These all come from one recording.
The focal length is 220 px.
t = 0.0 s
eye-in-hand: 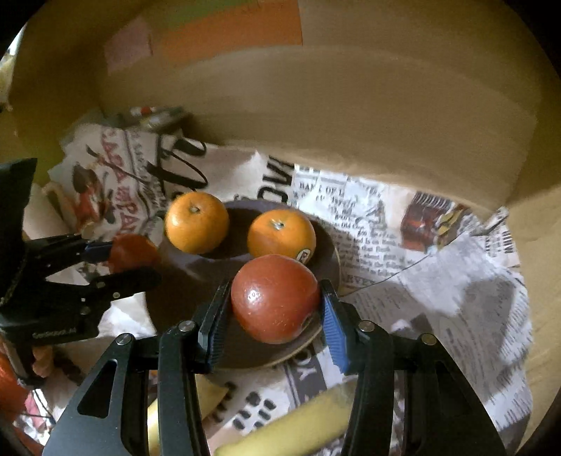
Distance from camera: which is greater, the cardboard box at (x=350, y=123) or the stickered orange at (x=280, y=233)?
cardboard box
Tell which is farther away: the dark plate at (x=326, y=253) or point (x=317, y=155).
point (x=317, y=155)
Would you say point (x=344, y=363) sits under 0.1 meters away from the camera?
Yes.
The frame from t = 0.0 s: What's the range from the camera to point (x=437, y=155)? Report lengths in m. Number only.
0.194
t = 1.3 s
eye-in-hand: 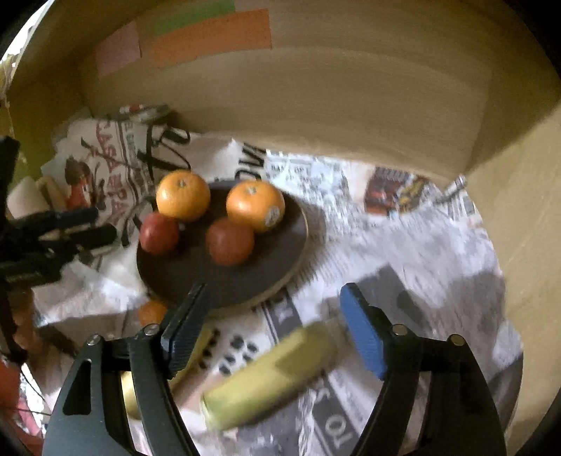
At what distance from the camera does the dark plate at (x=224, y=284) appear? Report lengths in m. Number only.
0.197
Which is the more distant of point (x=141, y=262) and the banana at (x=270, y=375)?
point (x=141, y=262)
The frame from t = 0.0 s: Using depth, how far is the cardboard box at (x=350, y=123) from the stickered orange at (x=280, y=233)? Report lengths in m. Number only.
0.158
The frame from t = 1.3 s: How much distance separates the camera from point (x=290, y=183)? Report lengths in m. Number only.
0.321
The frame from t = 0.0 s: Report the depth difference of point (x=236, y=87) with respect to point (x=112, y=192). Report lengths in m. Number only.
-0.035
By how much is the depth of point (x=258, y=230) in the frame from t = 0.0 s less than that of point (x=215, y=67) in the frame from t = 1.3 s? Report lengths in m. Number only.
0.051
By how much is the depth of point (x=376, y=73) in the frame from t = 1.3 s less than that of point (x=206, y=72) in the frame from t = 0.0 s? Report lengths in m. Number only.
0.029
